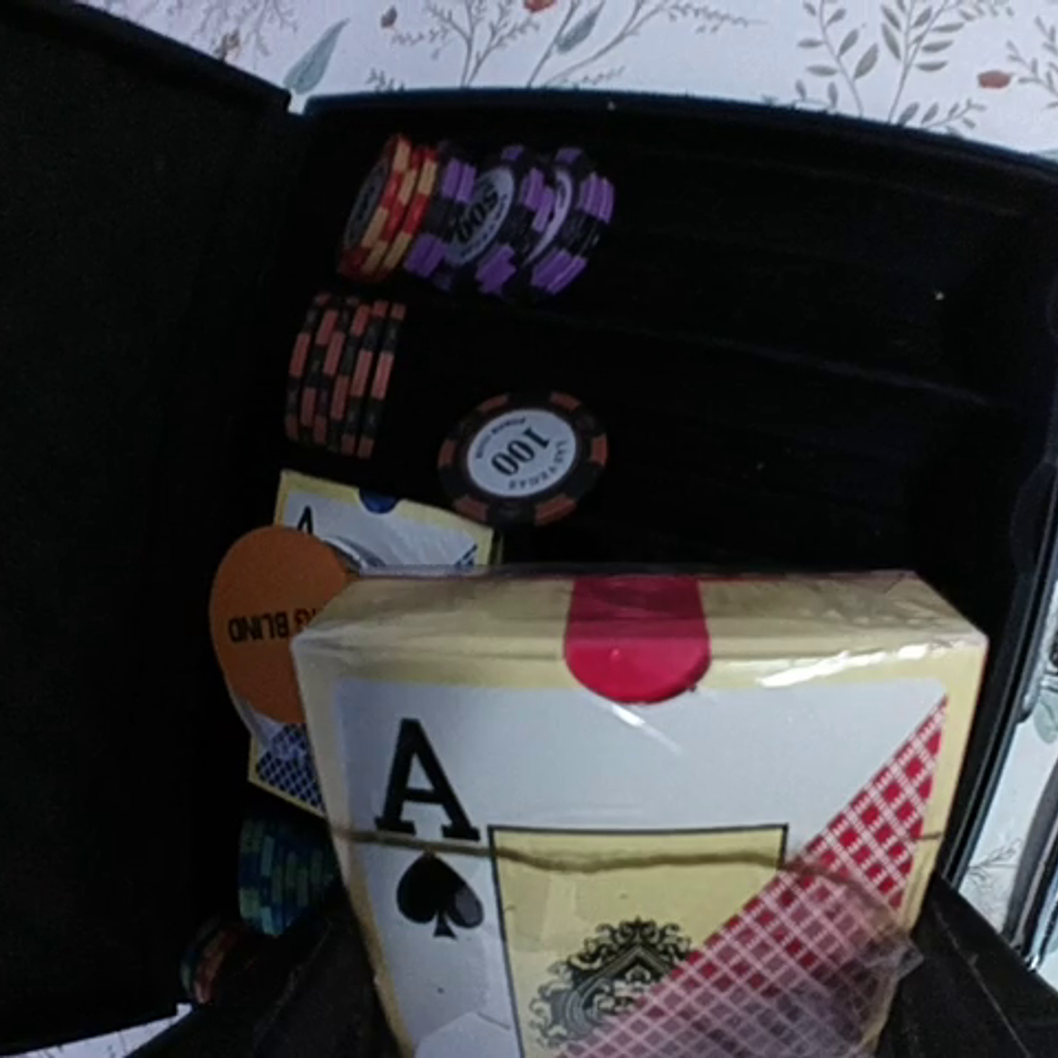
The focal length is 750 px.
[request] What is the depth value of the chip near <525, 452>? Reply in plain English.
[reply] About 17.1 cm.
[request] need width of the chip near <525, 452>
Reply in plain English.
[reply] 4.0 cm or so.
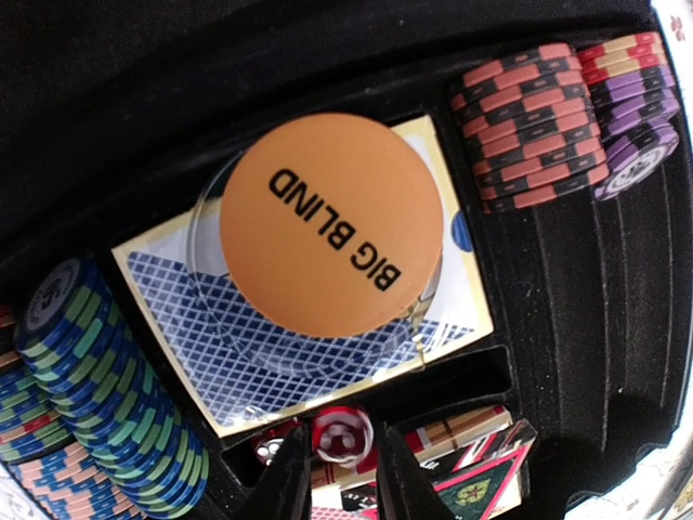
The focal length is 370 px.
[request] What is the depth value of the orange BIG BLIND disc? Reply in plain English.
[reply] About 7.6 cm.
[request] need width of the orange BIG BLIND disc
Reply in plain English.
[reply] 4.8 cm or so.
